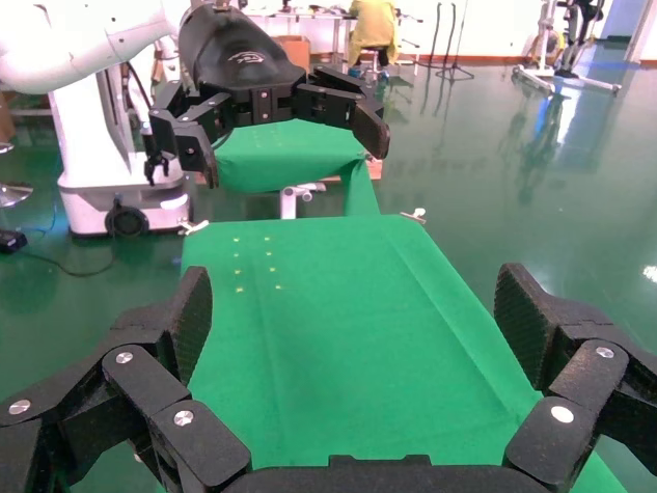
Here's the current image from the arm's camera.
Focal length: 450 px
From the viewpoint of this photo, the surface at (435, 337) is 0.77 metres away.
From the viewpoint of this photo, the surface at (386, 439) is 0.61 metres away.
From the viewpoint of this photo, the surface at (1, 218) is 2.14 metres away.
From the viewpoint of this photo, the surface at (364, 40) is 4.25 metres away.
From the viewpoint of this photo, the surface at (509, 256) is 2.07 metres away.
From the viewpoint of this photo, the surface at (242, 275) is 0.91 metres away.
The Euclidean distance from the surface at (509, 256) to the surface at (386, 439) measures 1.65 metres.
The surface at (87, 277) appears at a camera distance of 1.76 metres.
